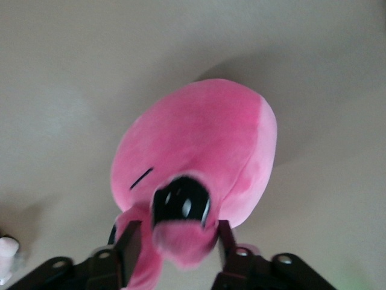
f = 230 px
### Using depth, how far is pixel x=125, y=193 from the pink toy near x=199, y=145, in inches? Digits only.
2.8

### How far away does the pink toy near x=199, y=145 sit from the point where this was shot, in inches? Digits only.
6.5

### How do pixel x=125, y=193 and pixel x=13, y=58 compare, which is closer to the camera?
pixel x=125, y=193

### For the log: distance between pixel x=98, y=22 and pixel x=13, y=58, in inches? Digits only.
5.0

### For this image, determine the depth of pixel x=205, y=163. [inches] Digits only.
6.2

